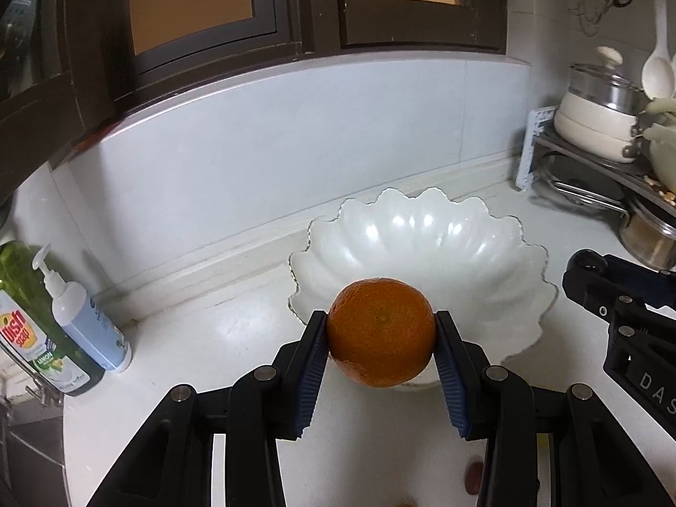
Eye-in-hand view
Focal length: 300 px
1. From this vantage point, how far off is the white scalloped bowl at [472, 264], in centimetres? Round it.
about 37 cm
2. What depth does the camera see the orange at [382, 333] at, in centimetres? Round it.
about 10 cm
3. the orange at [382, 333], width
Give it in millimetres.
about 40 mm
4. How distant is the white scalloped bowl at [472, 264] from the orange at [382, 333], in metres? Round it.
about 0.30 m
